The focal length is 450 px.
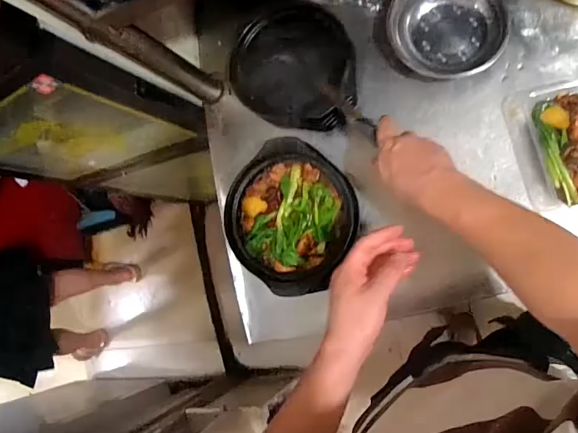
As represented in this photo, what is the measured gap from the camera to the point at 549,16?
1.708ft

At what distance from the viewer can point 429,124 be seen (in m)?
0.581

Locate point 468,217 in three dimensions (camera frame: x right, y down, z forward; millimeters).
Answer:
(151, 2, 361)

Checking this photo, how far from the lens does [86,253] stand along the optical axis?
1796 millimetres

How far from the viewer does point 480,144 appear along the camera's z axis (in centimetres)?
55.5

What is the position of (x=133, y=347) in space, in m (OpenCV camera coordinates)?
(-0.632, 0.512, 1.660)

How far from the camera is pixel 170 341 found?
1.593m

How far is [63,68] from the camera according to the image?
47.5 centimetres

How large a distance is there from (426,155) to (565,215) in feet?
0.701

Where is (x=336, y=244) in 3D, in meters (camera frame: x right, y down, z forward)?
(0.059, 0.036, 0.571)

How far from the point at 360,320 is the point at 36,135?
1.758 feet

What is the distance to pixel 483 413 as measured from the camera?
344mm

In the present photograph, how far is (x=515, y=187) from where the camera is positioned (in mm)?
531

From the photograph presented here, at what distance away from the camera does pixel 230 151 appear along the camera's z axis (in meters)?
0.695
